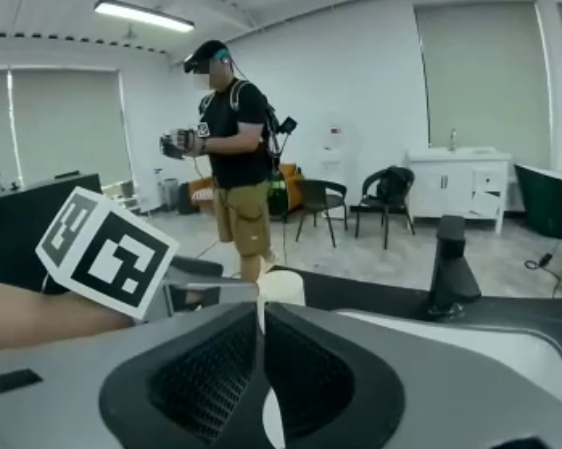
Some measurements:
Operator: From this vantage point, how far off is the spot at x=326, y=137?
Robot: Around 2.80 metres.
Operator: For this image, is the camera closer to the spot at x=226, y=7 or not, when compared with the spot at x=250, y=79?
Robot: Yes.
Operator: The spot at x=139, y=190 or the spot at x=263, y=107, which one's closer?
Robot: The spot at x=263, y=107.
Operator: How far do you reckon the spot at x=263, y=107 is from the spot at x=139, y=190?
Robot: Around 3.49 metres.
Operator: farther from camera: the spot at x=134, y=98 or the spot at x=471, y=222?
Robot: The spot at x=134, y=98.
Operator: How far is it from the spot at x=326, y=137 over to the spot at x=226, y=7?
Robot: Around 2.05 metres.
